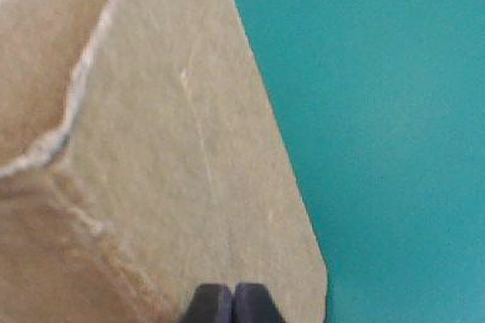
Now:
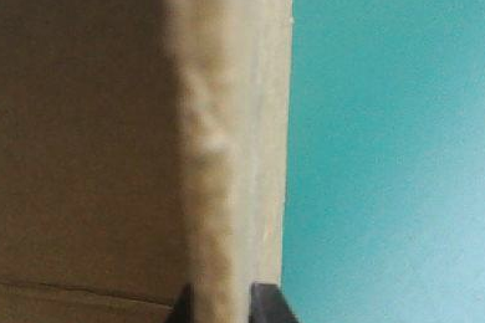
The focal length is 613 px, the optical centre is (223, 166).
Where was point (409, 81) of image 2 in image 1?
[381, 23]
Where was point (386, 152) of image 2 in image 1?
[348, 85]
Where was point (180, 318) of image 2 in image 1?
on the gripper
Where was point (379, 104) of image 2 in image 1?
[352, 46]
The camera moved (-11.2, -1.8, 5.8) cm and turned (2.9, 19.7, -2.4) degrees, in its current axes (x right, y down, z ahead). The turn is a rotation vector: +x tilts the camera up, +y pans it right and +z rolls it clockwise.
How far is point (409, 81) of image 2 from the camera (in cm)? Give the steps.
Match in image 1: (381, 23)
Lens distortion: small
With the camera's turn undone = (381, 23) rotated by (-2.9, -19.7, 2.4) degrees = (171, 61)
Disparity in x = 171 - 409 = -238 px
Pixels from centre = 171 - 223 = -52 px
Depth = (focal length · move right - pixels from centre · move ahead) / disparity = (613 · (-11.2) - (-52) · 5.8) / (-238) = (-6865.6 - (-301.6)) / (-238) = -6564 / (-238) = 27.6 cm
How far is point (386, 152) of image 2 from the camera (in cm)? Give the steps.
Match in image 1: (348, 85)
Lens distortion: small
With the camera's turn undone = (348, 85) rotated by (-2.9, -19.7, 2.4) degrees = (137, 118)
Disparity in x = 137 - 386 = -249 px
Pixels from centre = 137 - 223 = -86 px
Depth = (focal length · move right - pixels from centre · move ahead) / disparity = (613 · (-11.2) - (-86) · 5.8) / (-249) = (-6865.6 - (-498.8)) / (-249) = -6366.8 / (-249) = 25.6 cm
